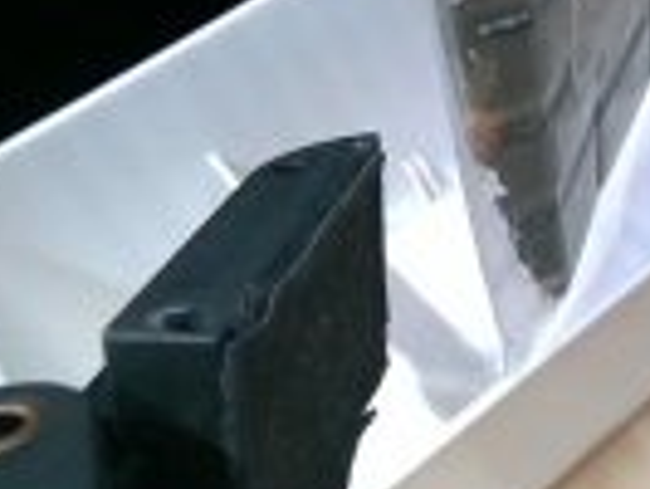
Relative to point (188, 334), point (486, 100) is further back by 137mm.
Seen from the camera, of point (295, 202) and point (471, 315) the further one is point (471, 315).
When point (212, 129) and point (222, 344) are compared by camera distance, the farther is point (212, 129).
